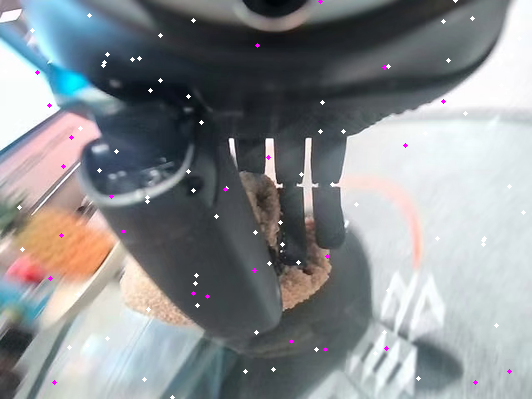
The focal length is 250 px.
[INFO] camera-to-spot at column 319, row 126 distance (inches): 2.7
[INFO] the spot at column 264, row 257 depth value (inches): 3.1
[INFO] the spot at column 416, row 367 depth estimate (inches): 4.3
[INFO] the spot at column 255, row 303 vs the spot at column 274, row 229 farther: spot at column 274, row 229
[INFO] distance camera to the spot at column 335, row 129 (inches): 2.8
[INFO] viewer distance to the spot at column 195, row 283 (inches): 2.7
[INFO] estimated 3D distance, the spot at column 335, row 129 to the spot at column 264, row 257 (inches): 1.7
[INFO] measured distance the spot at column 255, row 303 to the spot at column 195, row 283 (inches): 0.9
